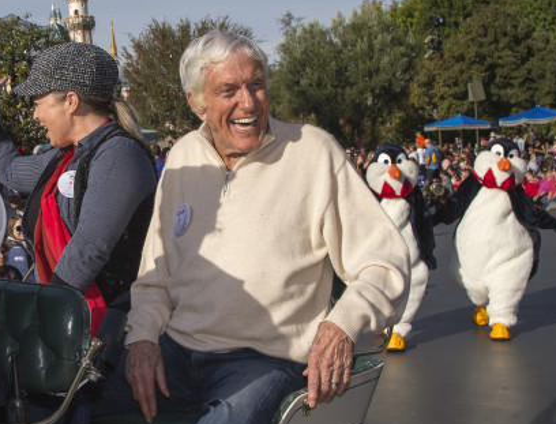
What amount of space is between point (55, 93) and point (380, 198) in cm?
427

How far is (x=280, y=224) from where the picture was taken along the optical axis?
250cm

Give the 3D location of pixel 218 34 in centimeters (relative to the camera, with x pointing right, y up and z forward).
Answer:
(-18, 53, 268)

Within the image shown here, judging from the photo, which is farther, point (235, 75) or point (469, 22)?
point (469, 22)

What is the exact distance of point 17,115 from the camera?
40.1 ft

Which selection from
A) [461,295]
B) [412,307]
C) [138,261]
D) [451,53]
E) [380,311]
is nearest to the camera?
[380,311]

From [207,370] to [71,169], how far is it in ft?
2.90

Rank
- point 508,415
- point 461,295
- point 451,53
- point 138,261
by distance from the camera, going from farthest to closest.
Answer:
point 451,53, point 461,295, point 508,415, point 138,261

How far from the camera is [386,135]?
47.4 meters

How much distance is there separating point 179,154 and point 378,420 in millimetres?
2500

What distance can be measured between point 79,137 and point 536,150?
23464 millimetres

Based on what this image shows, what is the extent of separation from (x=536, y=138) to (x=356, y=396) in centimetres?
2859

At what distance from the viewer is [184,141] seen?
113 inches

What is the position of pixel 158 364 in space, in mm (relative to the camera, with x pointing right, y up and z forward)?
(-335, -429, 2507)

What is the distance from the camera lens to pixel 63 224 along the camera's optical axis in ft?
9.77

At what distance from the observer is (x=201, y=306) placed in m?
2.55

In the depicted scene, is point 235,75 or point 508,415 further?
point 508,415

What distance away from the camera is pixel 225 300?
249 cm

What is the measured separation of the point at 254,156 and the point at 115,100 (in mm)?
738

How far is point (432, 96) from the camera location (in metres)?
43.8

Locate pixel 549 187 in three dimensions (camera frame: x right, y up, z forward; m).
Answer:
(5.96, 0.54, 19.33)

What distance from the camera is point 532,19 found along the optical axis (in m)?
53.1

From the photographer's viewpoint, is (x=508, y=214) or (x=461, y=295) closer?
(x=508, y=214)
